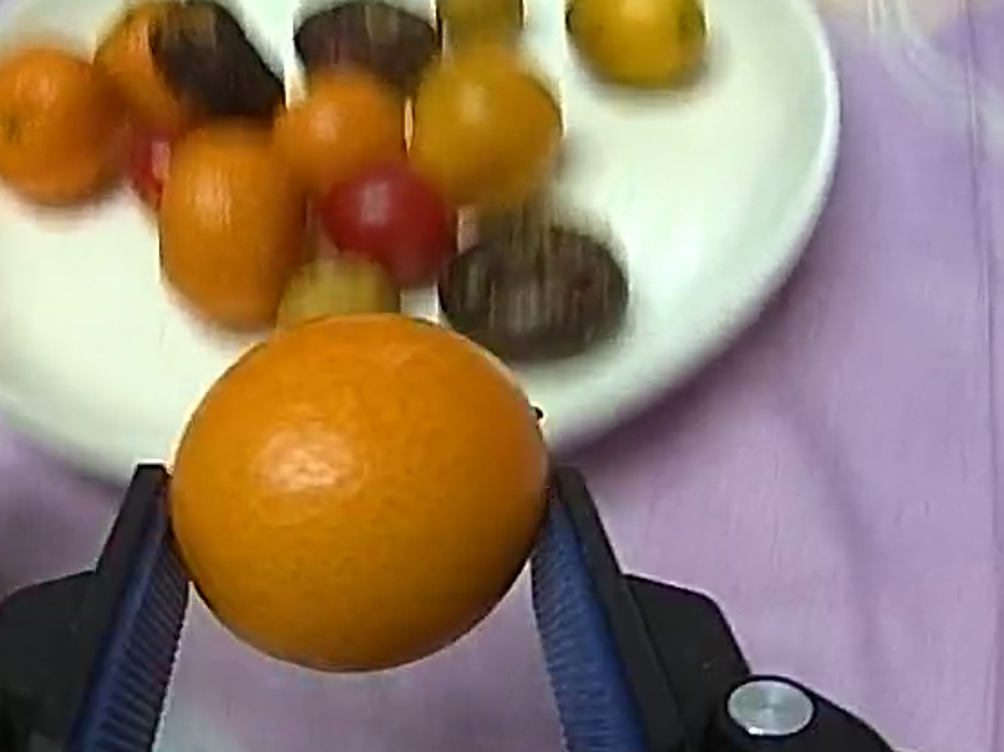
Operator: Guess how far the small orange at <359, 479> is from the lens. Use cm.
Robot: 10.3
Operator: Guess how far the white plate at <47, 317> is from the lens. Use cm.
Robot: 28.5
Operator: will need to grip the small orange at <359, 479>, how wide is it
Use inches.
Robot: 1.4
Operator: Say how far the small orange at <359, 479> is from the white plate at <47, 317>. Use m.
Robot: 0.200
